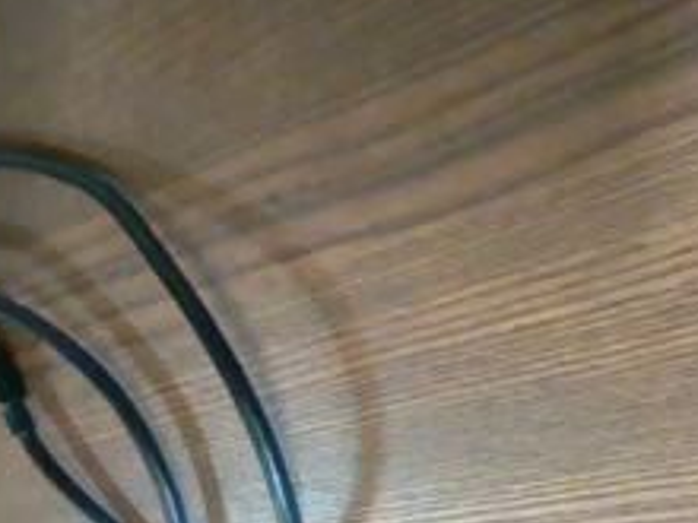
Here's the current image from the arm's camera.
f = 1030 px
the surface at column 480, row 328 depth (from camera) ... 8.8 in
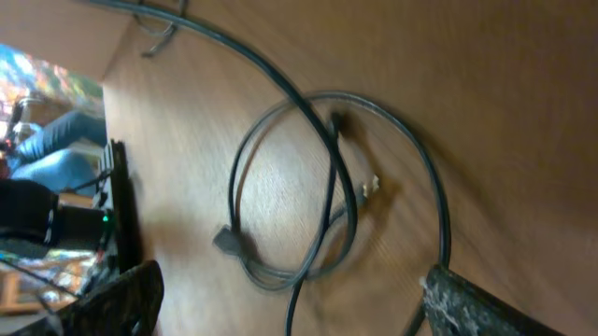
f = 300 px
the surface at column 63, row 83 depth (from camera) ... 85.9 in
